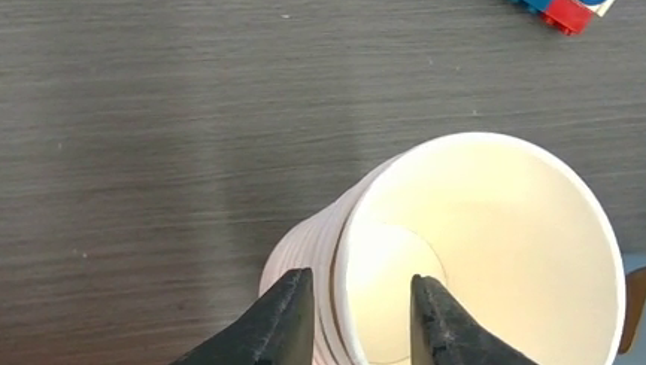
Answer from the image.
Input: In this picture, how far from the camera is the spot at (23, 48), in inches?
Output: It's about 17.0 in away.
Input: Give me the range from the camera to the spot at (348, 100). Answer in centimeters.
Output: Around 46.3 cm.
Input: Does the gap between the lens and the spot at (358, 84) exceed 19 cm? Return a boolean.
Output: true
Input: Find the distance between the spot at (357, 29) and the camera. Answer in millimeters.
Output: 470 mm or so.
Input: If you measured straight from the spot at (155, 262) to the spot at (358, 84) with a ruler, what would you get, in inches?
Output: My estimate is 7.3 in.
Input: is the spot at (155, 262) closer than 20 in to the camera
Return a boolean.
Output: true
